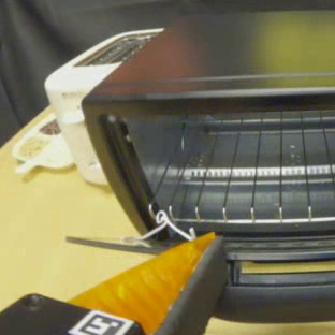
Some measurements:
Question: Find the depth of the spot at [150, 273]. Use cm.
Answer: The spot at [150, 273] sits about 12.7 centimetres away.

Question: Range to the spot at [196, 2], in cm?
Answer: The spot at [196, 2] sits about 64.3 centimetres away.

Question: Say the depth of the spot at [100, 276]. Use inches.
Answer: Somewhere near 12.5 inches.

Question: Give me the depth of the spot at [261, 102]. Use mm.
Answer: I'd estimate 177 millimetres.

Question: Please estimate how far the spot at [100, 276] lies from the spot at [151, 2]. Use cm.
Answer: ~61.1 centimetres

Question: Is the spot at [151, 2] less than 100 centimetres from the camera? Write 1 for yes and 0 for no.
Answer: 1

